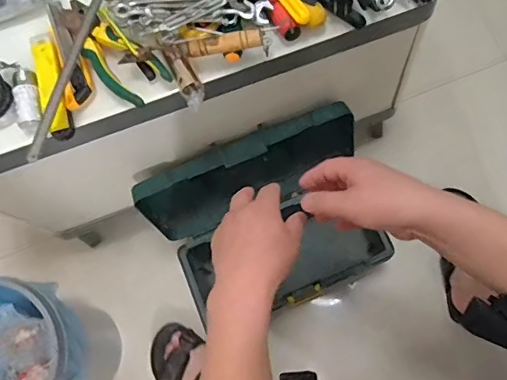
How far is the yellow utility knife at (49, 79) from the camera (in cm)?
52.7
